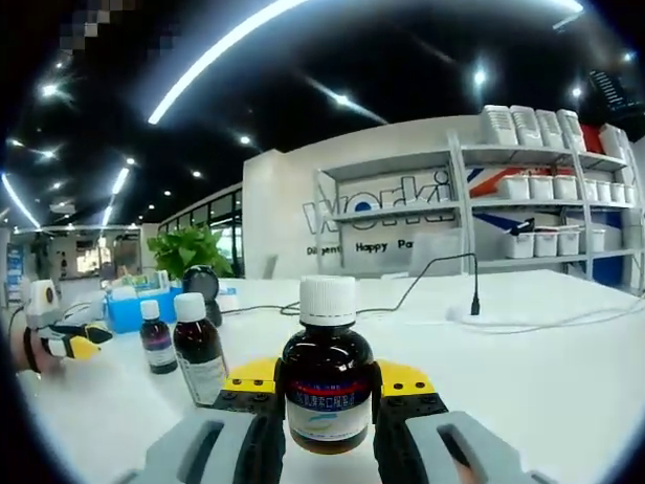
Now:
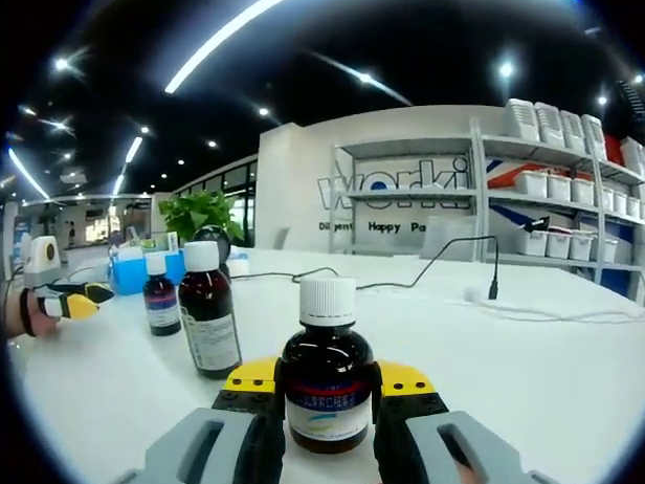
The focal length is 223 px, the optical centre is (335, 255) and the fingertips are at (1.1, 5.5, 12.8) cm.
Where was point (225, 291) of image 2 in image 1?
[214, 336]
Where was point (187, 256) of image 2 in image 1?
[178, 307]
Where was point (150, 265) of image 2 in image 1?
[144, 310]
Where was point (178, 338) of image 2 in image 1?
[175, 376]
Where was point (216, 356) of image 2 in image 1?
[211, 393]
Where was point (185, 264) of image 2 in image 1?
[176, 313]
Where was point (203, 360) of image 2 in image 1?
[200, 397]
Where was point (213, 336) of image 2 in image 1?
[207, 376]
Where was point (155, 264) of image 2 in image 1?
[149, 309]
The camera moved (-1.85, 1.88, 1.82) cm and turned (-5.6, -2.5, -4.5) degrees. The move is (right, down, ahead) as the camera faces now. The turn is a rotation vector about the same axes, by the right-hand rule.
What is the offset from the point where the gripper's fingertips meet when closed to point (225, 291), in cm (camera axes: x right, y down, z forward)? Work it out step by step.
Same point in image 1: (214, 336)
Lens distortion: too large to triangulate
Estimated depth ≈ 15.9 cm
Right of the camera ≈ -8.7 cm
Down from the camera ≈ 2.8 cm
From the fingertips = (right, down, depth) - fingertips = (-8.7, 2.8, 15.9) - (1.1, 5.5, 12.8) = (-9.8, -2.7, 3.1) cm
Between the fingers? no
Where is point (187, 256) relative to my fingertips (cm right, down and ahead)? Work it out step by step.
Same point in image 1: (178, 307)
Lens distortion: too large to triangulate
Estimated depth ≈ 14.5 cm
Right of the camera ≈ -11.5 cm
Down from the camera ≈ 0.1 cm
From the fingertips = (right, down, depth) - fingertips = (-11.5, 0.1, 14.5) - (1.1, 5.5, 12.8) = (-12.6, -5.4, 1.7) cm
Between the fingers? no
